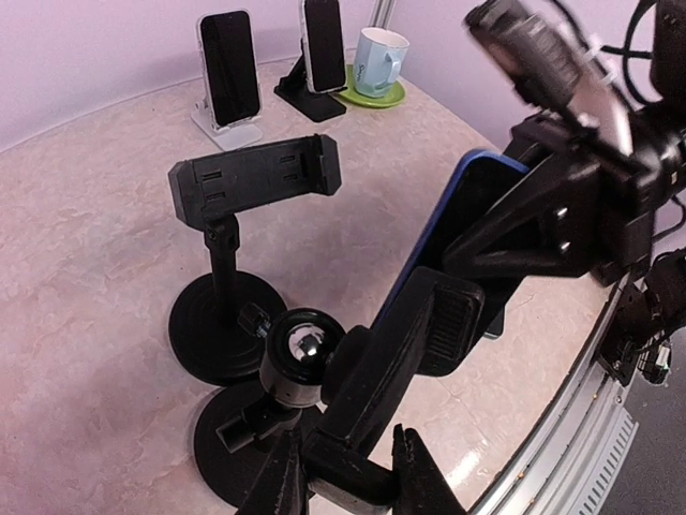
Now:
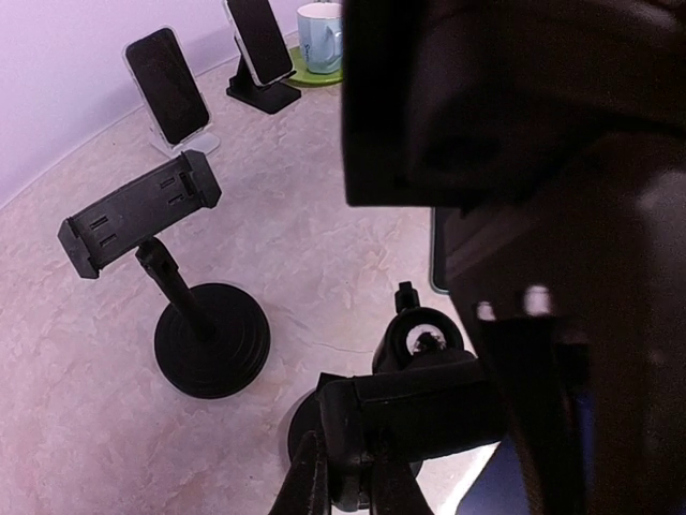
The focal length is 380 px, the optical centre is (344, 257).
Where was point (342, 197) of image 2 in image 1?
[374, 217]
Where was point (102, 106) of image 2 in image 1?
[148, 70]
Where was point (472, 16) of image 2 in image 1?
moved
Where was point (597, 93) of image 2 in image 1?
moved
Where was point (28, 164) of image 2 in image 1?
[60, 106]
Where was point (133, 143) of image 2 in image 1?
[174, 114]
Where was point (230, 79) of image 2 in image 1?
[281, 79]
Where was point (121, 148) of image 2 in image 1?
[161, 116]
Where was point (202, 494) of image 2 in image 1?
[194, 478]
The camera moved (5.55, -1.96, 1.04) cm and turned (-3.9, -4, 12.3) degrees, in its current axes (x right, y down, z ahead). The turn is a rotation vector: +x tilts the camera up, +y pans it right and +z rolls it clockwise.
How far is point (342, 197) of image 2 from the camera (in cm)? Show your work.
Same point in image 1: (374, 217)
Lens distortion: small
With the camera's turn undone = (374, 217) rotated by (3.9, 4, -12.3) degrees = (389, 182)
Parallax in x = 389 - 342 = 47 px
Pixels from centre = 389 - 344 = 45 px
Depth = (focal length * move right - pixels from centre * move ahead) / parallax = (380 * 5.55 - 45 * 1.04) / 47 = (2109 - 46.8) / 47 = 2062.2 / 47 = 43.9 cm
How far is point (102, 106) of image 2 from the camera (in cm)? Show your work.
Same point in image 1: (148, 70)
Lens distortion: too large to triangulate
Depth by eye ≈ 51.6 cm
